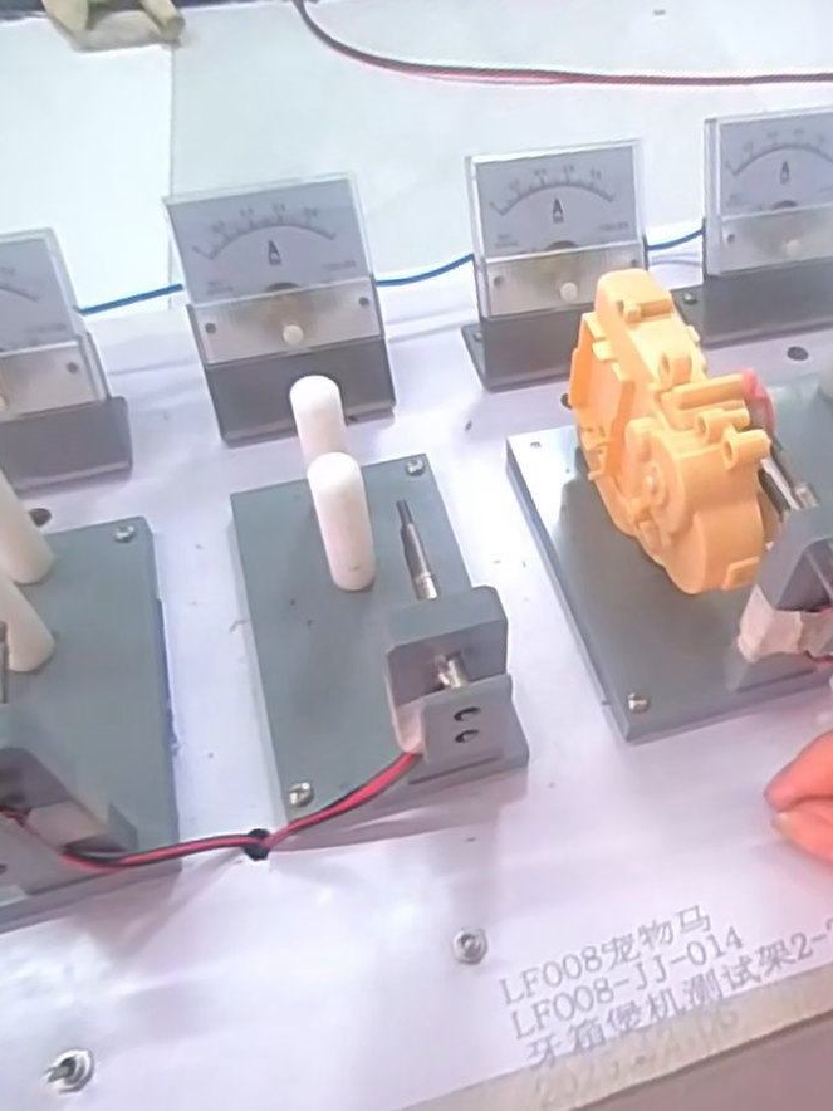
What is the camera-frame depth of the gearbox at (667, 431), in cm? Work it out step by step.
Edges: (606, 274), (732, 590)
Actual span parallel to the image plane ≈ 9.8 cm
Span in pixels = √((732 − 606)² + (590 − 274)²) = 340 px
Focal length ≈ 910 px
Distance from the camera = focal length × actual span / span in pixels = 910 × 9.8 / 340 = 26.2 cm
